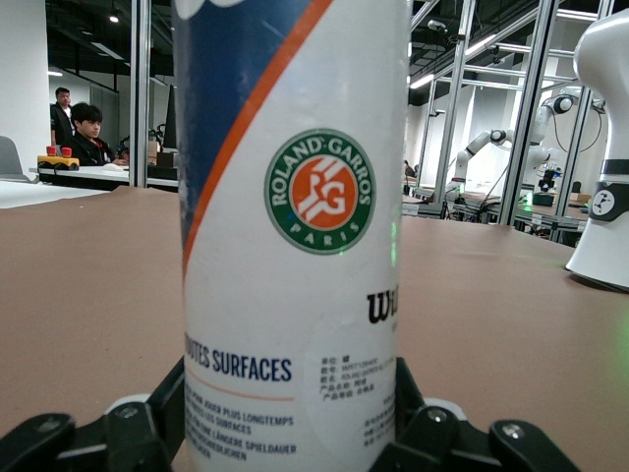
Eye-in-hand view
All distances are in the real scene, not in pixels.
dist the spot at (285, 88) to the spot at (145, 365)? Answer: ~21.0cm
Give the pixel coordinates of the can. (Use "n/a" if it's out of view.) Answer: (296, 247)
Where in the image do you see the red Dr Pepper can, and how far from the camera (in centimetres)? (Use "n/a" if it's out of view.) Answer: n/a
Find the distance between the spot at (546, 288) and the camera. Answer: ~52.2cm
